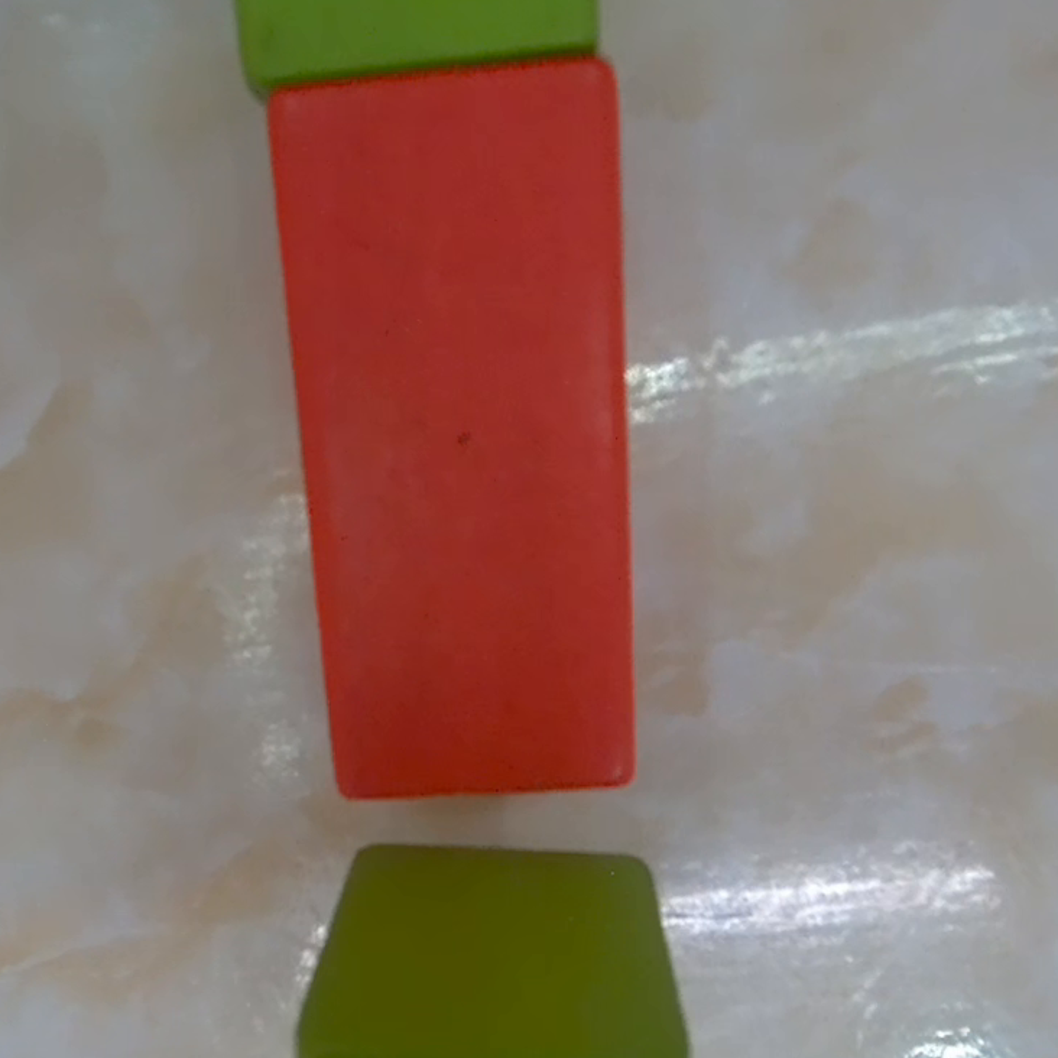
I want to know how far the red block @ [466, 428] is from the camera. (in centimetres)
8.7 centimetres
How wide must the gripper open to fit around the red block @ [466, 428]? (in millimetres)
29 millimetres
